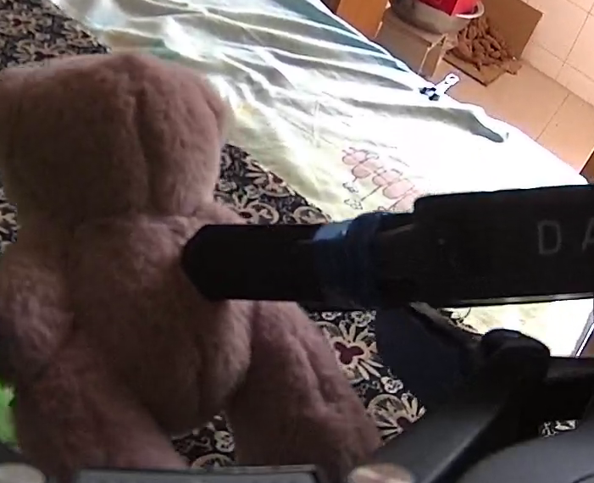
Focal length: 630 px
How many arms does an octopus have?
An octopus has eight arms.
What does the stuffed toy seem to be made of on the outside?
It seems to be covered in soft, fuzzy plush fabric.
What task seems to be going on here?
A gripper seems to be reaching toward a plush toy, perhaps to pick it up or move it.
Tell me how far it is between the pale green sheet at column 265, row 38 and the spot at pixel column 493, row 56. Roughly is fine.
196 cm
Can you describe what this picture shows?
A brownish-pink plush toy sits on a dark floral-patterned cloth beside a pale sheet, with a black gripper in front of it and a tiled floor in the background.
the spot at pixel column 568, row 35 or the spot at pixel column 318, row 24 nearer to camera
the spot at pixel column 318, row 24
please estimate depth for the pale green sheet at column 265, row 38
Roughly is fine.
74 cm
